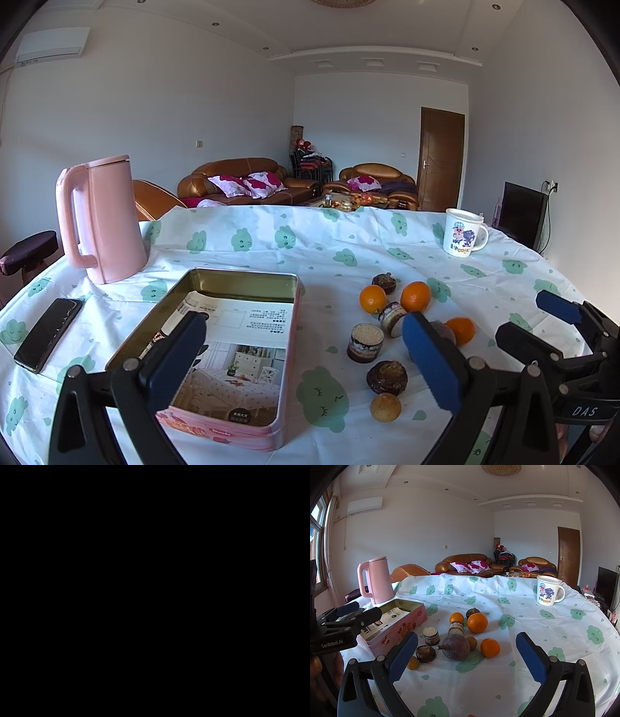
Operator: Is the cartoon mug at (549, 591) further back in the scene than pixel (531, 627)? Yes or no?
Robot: yes
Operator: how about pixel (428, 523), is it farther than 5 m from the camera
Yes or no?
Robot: no
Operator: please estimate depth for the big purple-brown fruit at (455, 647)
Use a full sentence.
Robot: In camera coordinates, the big purple-brown fruit at (455, 647) has a depth of 0.18 m.
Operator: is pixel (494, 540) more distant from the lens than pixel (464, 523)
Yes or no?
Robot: yes
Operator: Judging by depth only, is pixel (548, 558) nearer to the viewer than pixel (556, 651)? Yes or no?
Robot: no
